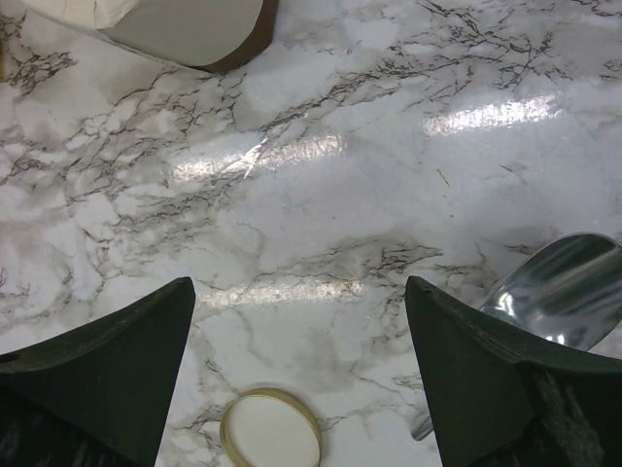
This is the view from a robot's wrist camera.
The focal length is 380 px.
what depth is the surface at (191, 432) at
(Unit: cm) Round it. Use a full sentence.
The distance from the camera to the surface at (191, 432) is 33 centimetres.
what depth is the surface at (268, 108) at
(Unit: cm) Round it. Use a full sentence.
The distance from the camera to the surface at (268, 108) is 26 centimetres.
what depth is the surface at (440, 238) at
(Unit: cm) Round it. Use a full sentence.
The distance from the camera to the surface at (440, 238) is 25 centimetres.
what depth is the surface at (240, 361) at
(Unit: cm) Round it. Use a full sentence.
The distance from the camera to the surface at (240, 361) is 31 centimetres.
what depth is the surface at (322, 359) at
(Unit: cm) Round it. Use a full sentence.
The distance from the camera to the surface at (322, 359) is 29 centimetres.
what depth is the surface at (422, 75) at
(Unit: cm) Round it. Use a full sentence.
The distance from the camera to the surface at (422, 75) is 23 centimetres.
